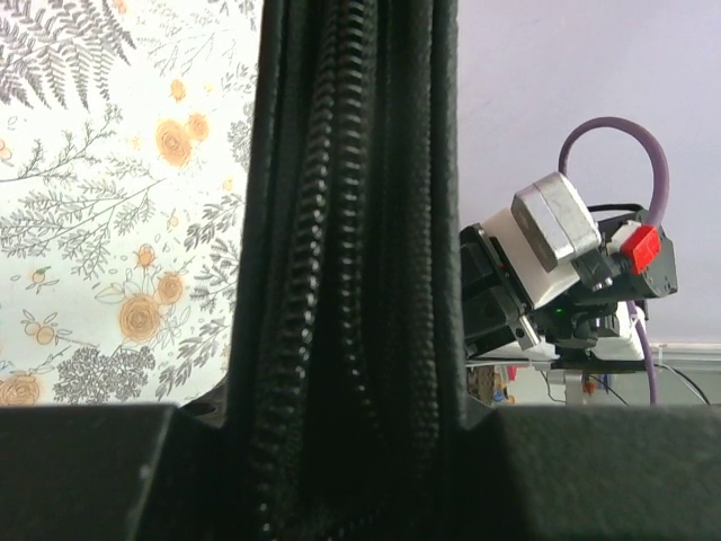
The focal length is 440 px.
Is the point at [468, 253] less than 0.13 m out from the lens? (Y/N) N
How far is the point at [151, 46] from me, looking through this camera? (in meters) Digits only. 0.411
How much more distant from the viewpoint is the point at [177, 59] than the point at [496, 245]? (in meters) Digits only. 0.180
How far is the point at [468, 253] from the point at [648, 276]? (in meters) Digits only. 0.105
Next: the point at [714, 345] or the point at [648, 276], which is closer to the camera? point at [648, 276]
